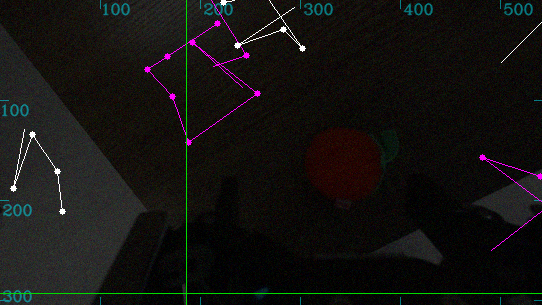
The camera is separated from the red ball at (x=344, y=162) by 0.210 metres.
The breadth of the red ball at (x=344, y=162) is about 0.056 metres.
